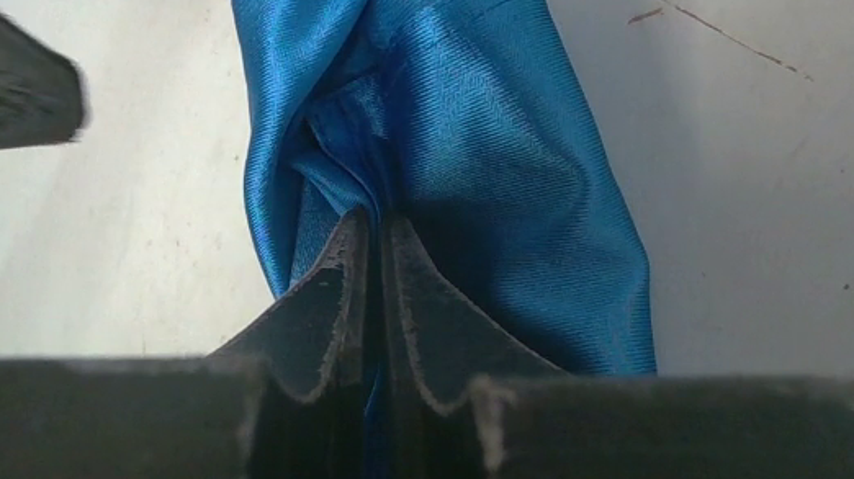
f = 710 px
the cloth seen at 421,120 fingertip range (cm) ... 4
